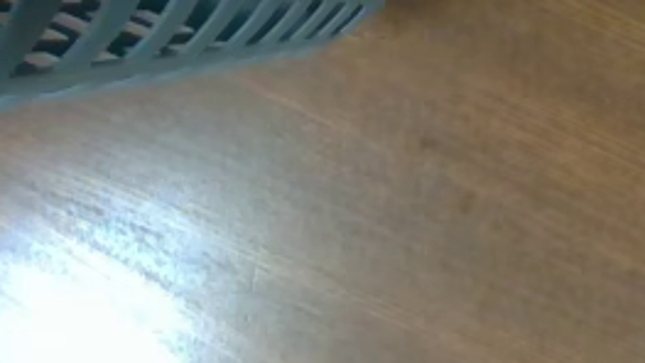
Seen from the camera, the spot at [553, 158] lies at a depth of 13.1 inches.
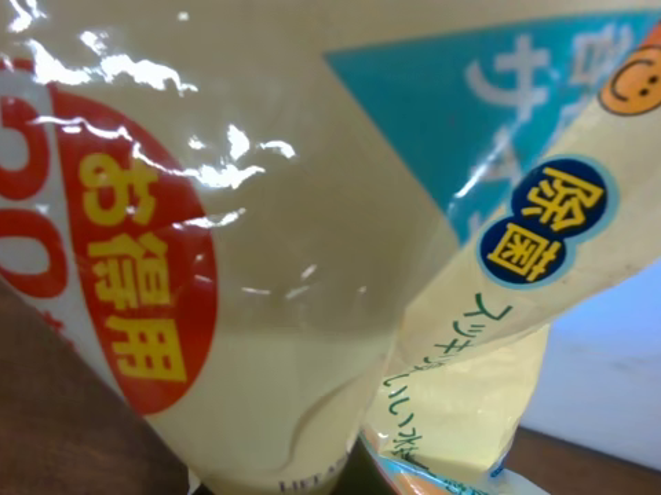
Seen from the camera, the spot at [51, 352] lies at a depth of 10.6 inches.
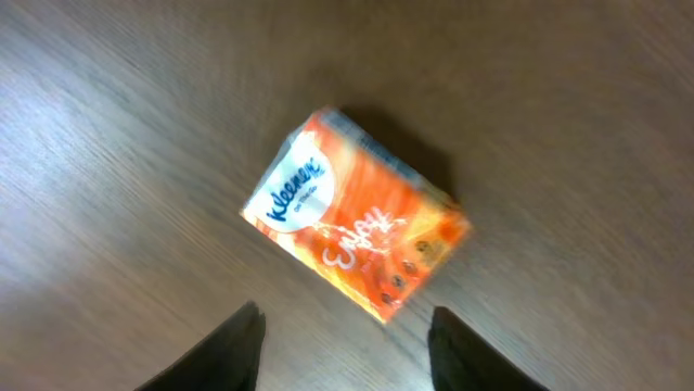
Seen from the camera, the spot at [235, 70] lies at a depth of 6.0 inches.
